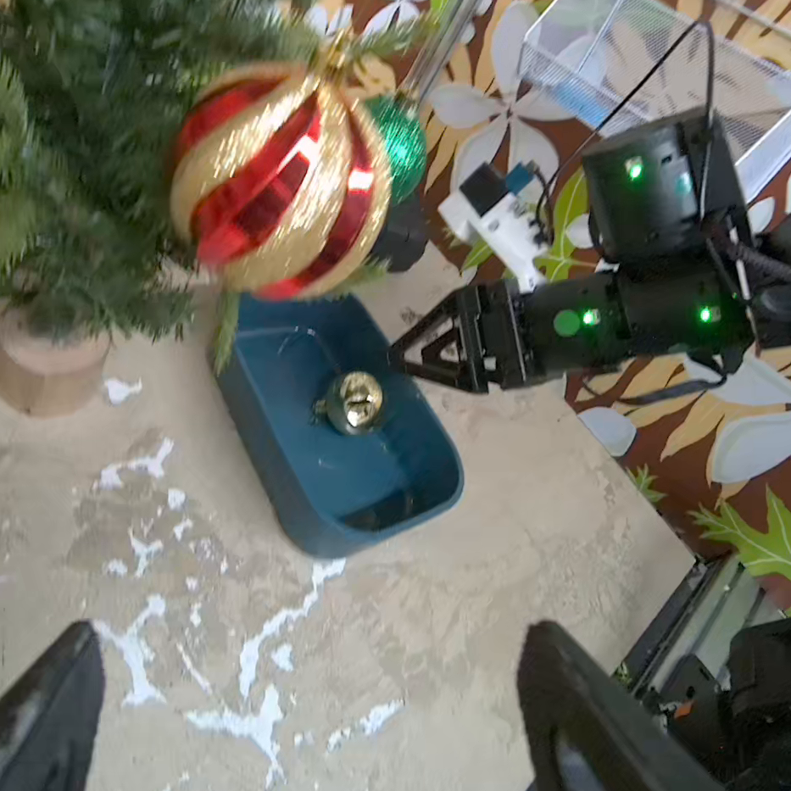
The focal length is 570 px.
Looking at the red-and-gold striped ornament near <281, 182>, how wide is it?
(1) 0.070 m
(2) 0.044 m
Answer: (1)
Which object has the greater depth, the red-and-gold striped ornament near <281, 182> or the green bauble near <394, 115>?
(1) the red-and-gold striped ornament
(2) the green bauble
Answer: (2)
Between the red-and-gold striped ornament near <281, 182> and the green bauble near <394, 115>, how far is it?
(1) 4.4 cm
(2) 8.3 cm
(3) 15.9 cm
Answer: (3)
